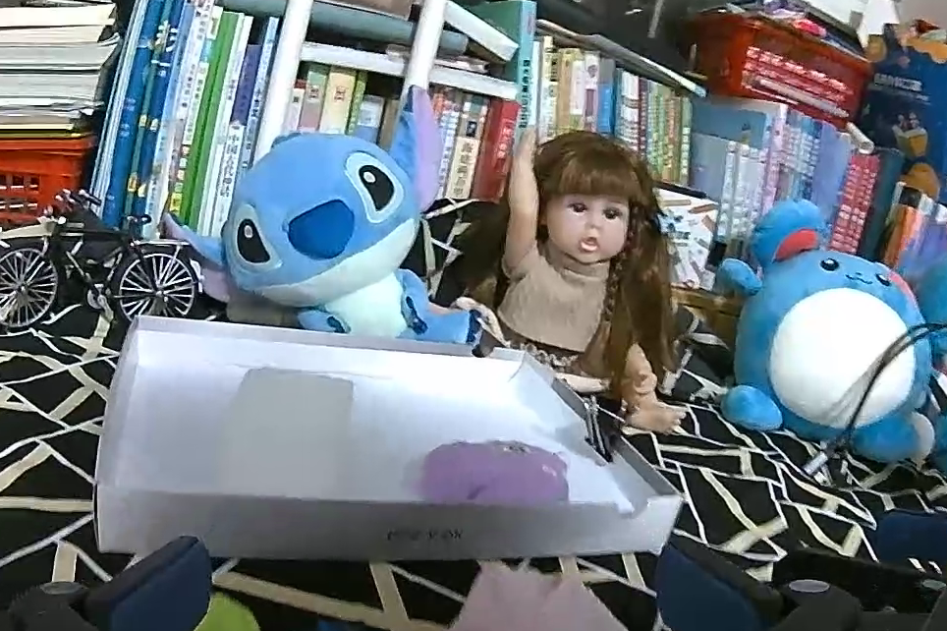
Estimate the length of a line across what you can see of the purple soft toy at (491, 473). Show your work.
Actual size: about 7.6 cm
Opposite edges: (422, 473), (566, 473)
Size in pixels = 566 - 422 = 144 px
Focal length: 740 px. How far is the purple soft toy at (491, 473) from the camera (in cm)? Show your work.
Distance = focal length * actual size / size in pixels = 740 * 7.6 / 144 = 39.1 cm
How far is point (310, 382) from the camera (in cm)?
36.0
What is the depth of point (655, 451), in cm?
55.2
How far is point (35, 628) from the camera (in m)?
0.079
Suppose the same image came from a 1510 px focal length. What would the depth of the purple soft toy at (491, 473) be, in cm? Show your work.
Distance = focal length * actual size / size in pixels = 1510 * 7.6 / 144 = 79.7 cm
